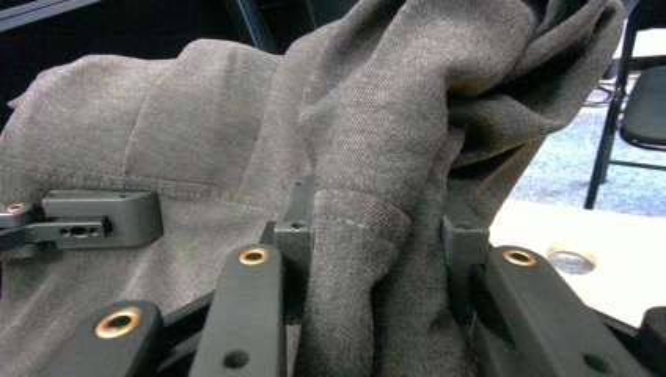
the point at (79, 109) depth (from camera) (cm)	14.1
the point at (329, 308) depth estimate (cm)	7.1
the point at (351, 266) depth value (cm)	7.3
